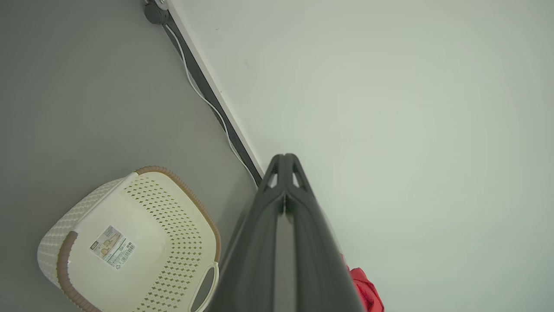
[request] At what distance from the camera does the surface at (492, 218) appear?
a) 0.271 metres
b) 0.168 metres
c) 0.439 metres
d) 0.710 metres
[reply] d
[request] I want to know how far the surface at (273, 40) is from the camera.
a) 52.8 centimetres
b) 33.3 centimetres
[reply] a
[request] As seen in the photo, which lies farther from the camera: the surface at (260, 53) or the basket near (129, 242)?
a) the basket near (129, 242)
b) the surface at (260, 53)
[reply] b
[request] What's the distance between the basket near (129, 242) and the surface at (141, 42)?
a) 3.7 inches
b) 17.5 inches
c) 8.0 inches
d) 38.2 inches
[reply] b
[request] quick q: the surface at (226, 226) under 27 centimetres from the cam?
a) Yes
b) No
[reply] b
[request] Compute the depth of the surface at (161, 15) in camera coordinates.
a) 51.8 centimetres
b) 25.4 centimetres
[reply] a
